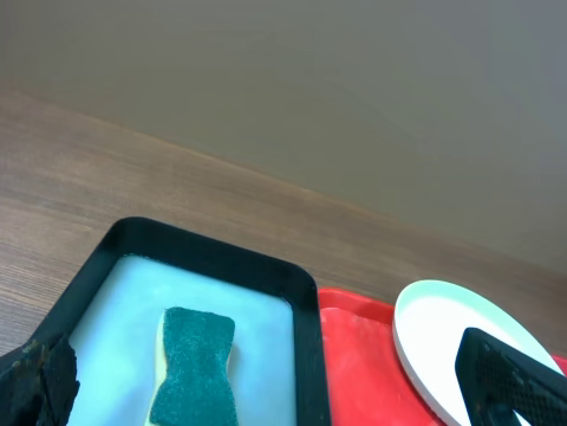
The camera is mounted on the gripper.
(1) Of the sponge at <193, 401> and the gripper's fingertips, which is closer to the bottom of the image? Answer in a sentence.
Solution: The sponge at <193, 401> is closer to the bottom edge than the gripper's fingertips.
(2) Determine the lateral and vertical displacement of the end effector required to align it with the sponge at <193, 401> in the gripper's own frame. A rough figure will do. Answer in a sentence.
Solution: The alignment correction needed for the sponge at <193, 401> in the gripper frame is 0.04 m left and 0.13 m down.
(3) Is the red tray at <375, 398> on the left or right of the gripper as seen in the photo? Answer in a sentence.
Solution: For alignment with the red tray at <375, 398>, the direction of travel is right.
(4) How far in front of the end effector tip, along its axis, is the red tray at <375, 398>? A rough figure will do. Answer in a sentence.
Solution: The forward distance from the fingertips along the gripper's pointing direction to the red tray at <375, 398> is 0.14 m.
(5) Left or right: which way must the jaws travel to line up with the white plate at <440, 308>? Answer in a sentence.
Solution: Horizontally, the white plate at <440, 308> is offset from the gripper to the right.
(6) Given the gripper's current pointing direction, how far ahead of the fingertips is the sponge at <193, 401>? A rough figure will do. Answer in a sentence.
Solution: For the fingertips to be even with the sponge at <193, 401>, the arm must advance 0.08 m.
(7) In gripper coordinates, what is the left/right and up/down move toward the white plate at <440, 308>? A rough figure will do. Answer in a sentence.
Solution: To center the white plate at <440, 308> on the tool axis, the gripper moves 0.19 m right and 0.20 m down.
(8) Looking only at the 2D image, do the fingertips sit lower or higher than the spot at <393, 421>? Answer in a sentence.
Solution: In the 2D image, the fingertips appear higher than the spot at <393, 421>.
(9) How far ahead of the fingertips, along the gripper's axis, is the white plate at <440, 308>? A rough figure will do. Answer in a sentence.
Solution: Measured along the approach axis, the fingertips are short of the white plate at <440, 308> by 0.26 m.
